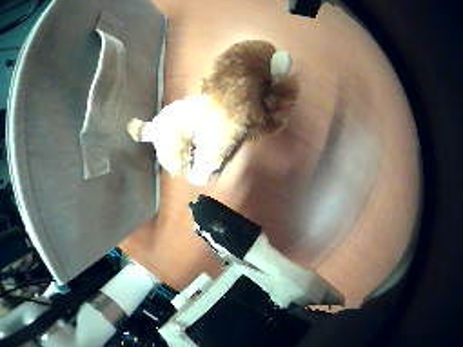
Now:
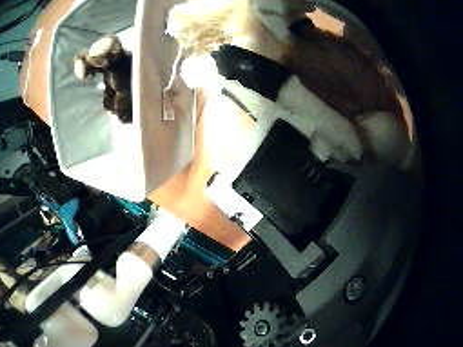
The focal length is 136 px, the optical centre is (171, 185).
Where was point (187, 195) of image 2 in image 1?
[156, 251]
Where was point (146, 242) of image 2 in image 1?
[108, 295]
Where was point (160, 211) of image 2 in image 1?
[130, 259]
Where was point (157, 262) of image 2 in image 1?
[120, 316]
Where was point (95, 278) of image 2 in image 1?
[56, 325]
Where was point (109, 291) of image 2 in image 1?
[70, 339]
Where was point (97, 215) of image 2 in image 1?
hidden
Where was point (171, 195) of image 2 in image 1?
[138, 247]
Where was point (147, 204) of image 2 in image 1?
[119, 247]
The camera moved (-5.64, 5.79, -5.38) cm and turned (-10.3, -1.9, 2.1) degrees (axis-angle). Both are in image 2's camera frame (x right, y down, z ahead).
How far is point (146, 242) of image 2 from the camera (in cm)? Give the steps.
Same point in image 1: (108, 295)
Lens distortion: too large to triangulate
Estimated depth ≈ 33.2 cm
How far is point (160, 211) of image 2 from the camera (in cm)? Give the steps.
Same point in image 1: (130, 259)
Lens distortion: too large to triangulate
Estimated depth ≈ 42.7 cm
